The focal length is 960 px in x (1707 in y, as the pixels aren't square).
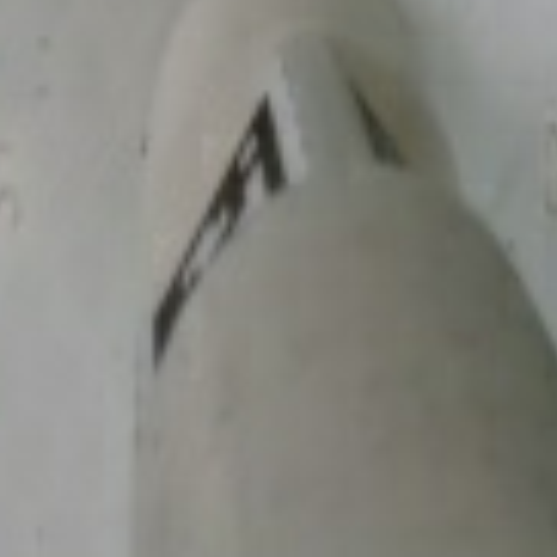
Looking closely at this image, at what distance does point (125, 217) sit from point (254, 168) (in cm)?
4.8

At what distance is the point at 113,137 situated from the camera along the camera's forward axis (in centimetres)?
14.3

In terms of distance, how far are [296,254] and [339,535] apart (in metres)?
0.02

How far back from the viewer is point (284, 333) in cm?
7.5

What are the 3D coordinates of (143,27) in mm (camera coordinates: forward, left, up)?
(139, 19, 20)

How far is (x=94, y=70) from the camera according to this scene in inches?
5.53

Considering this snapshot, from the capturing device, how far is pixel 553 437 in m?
0.07

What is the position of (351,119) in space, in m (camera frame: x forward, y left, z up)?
(0.099, -0.008, 0.009)

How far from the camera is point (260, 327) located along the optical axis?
0.252 feet

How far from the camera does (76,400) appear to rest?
0.15m

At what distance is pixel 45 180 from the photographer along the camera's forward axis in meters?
0.14

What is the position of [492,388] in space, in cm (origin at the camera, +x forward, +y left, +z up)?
(6.8, -1.5, -0.4)

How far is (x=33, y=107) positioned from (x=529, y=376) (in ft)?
0.29

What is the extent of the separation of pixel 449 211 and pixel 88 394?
3.19 inches

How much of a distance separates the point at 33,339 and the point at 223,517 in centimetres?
8.9

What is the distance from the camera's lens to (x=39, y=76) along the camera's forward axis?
14.0 cm

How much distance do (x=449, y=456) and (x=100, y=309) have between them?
95 millimetres

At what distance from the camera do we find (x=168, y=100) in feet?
0.45
